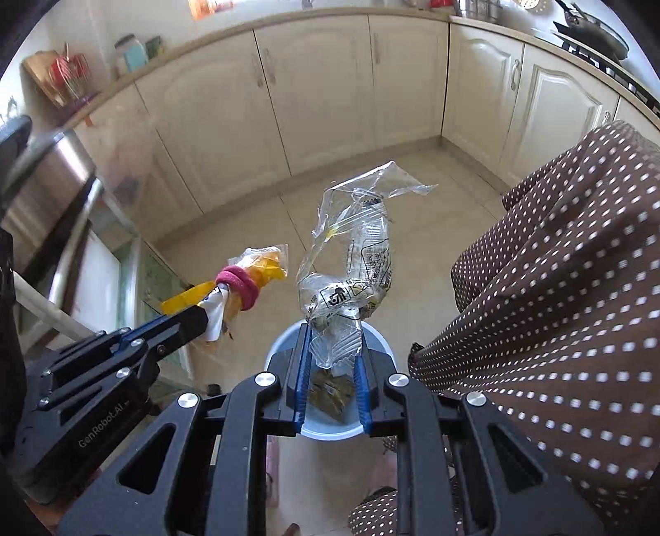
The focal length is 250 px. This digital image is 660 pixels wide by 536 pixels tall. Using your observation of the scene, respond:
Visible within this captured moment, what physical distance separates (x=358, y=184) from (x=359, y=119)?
3.399 ft

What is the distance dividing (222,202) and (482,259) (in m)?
1.029

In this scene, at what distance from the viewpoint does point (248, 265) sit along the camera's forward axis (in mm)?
166

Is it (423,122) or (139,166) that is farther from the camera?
(423,122)

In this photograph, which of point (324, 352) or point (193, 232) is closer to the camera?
point (324, 352)

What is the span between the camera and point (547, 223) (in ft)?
0.446

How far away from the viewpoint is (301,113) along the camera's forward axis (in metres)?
0.850

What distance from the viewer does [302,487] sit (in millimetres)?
492

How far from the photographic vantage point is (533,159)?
70.4cm

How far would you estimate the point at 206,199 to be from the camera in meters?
0.976

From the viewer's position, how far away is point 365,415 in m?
0.069

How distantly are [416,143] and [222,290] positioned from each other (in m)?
1.344

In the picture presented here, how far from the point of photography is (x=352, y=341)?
10.2 cm

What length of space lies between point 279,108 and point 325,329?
0.955 meters

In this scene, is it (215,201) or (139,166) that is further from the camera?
(215,201)

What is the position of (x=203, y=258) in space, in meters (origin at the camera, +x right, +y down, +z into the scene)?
(-0.530, -0.047, 0.978)

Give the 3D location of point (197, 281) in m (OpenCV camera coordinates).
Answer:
(-0.521, 0.048, 0.913)
